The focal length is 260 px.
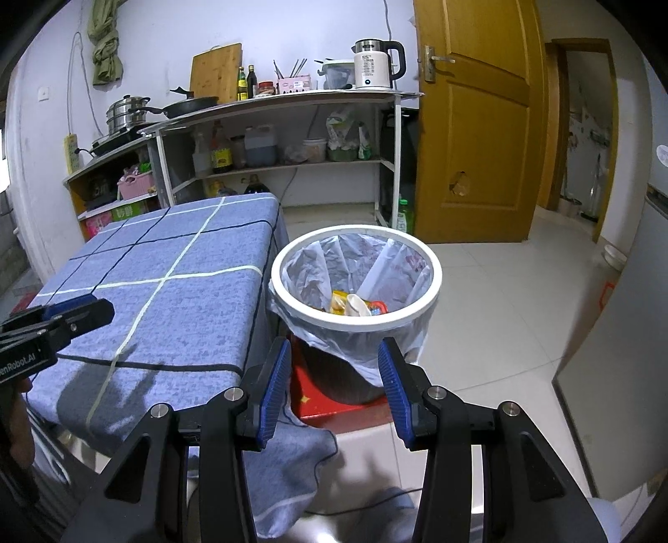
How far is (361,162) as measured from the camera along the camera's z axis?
1.167 meters

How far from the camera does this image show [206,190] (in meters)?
1.319

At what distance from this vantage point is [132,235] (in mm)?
467

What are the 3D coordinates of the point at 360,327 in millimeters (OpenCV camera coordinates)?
(29, 49, 270)

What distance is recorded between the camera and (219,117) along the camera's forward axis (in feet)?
3.026

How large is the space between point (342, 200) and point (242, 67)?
39.22 inches

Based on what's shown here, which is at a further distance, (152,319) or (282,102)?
(282,102)

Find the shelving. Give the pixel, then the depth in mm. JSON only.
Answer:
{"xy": [292, 133], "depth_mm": 1216}

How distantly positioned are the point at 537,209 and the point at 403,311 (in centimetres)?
259.5

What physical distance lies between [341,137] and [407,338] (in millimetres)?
1102

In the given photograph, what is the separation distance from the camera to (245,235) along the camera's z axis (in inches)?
15.94

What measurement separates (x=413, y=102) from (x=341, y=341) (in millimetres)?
1375

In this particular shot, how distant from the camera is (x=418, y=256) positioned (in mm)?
394

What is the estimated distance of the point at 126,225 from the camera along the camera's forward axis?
0.537 m

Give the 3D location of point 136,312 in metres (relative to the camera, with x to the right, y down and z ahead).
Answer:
(-0.247, 0.040, 0.253)

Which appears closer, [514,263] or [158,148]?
[158,148]

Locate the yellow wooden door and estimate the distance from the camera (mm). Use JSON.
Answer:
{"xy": [476, 125], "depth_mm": 890}

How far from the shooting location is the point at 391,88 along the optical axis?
30.09 inches

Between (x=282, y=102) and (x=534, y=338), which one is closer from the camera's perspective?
(x=534, y=338)
